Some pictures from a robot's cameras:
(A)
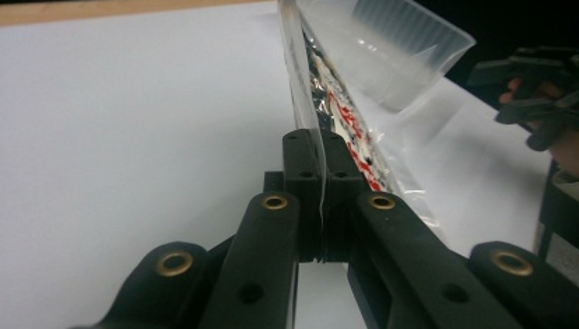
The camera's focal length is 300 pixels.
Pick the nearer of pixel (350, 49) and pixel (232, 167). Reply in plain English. Looking at pixel (350, 49) and pixel (232, 167), the camera sits closer to pixel (232, 167).
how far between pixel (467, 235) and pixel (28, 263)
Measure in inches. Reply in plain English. The real-world distance between pixel (467, 235) and pixel (28, 263) is approximately 13.8 inches.
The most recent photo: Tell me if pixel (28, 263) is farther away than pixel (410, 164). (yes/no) No.
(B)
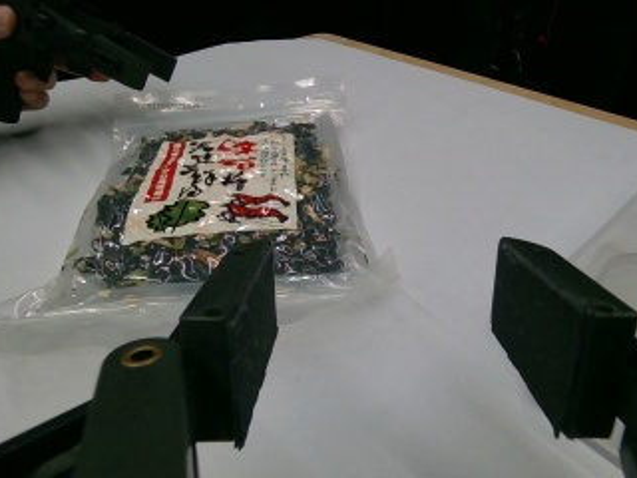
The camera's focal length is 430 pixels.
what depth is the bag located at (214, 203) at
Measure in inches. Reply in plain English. The bag located at (214, 203) sits 10.6 inches from the camera.
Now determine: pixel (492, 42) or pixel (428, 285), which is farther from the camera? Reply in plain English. Between pixel (492, 42) and pixel (428, 285), the object deeper in the scene is pixel (492, 42).
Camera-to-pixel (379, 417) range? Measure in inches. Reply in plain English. Pixel (379, 417) is at a depth of 6.9 inches.
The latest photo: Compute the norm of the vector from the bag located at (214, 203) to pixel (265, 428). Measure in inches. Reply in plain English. The 3D distance between the bag located at (214, 203) and pixel (265, 428) comes to 5.6 inches.
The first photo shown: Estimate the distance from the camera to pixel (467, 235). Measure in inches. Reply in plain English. The depth of pixel (467, 235) is 11.8 inches.
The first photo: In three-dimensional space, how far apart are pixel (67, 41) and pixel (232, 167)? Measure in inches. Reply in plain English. From pixel (67, 41) to pixel (232, 167) it is 8.6 inches.
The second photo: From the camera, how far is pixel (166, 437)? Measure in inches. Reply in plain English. The distance from the camera to pixel (166, 437) comes out to 2.0 inches.
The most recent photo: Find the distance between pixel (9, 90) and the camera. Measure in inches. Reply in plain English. The scene depth at pixel (9, 90) is 14.2 inches.
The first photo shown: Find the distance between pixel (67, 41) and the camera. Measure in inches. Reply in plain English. The distance between the lens and pixel (67, 41) is 12.0 inches.
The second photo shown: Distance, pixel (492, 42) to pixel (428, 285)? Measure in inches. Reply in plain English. Going straight from pixel (492, 42) to pixel (428, 285) covers 64.7 inches.
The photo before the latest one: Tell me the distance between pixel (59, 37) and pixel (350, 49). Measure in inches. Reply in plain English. The vector from pixel (59, 37) to pixel (350, 49) has a length of 12.9 inches.
